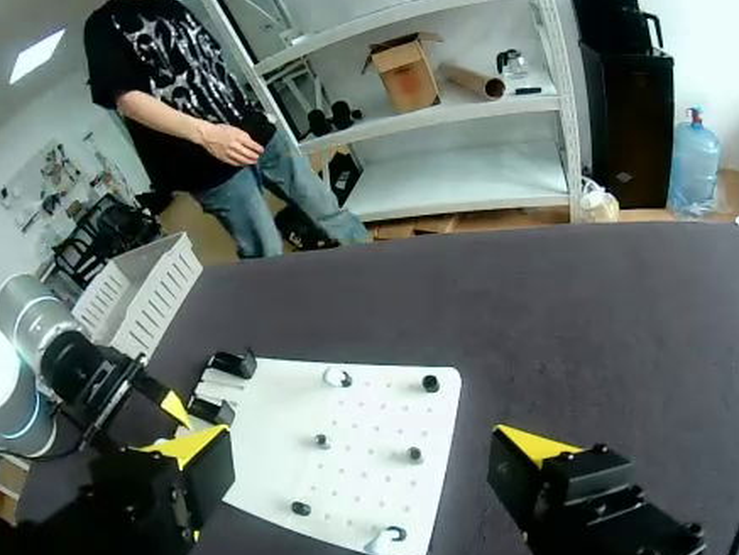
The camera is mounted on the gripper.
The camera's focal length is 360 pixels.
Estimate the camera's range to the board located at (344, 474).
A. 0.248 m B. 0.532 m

A

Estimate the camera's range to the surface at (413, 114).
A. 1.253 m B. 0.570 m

A

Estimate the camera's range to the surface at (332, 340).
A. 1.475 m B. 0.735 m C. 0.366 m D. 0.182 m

C

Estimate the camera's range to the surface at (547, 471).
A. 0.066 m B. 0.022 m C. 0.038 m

A

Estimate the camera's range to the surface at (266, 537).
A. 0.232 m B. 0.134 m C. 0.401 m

A

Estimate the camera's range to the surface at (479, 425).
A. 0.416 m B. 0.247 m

B

